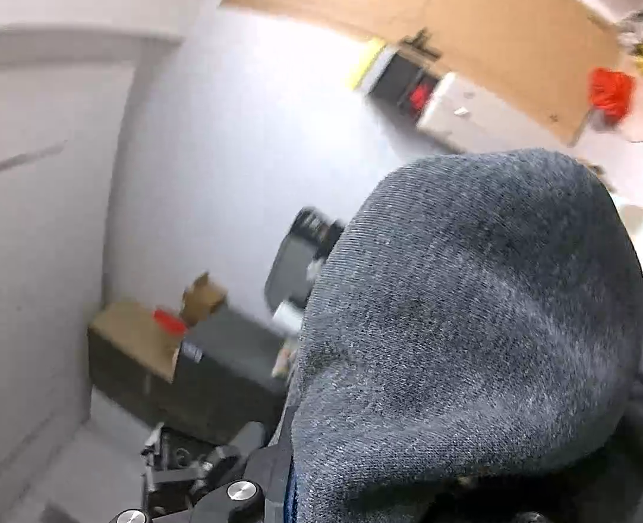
Can you tell how much farther the camera is from the spot at (192, 363) than from the spot at (607, 238)? Answer in m. Format: JSON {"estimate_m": 1.91}
Guess how far the spot at (450, 260) is from the lens. Answer in m. Format: JSON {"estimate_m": 0.07}
Is the spot at (102, 206) nearer than 3 metres to the camera or not? Format: JSON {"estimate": true}
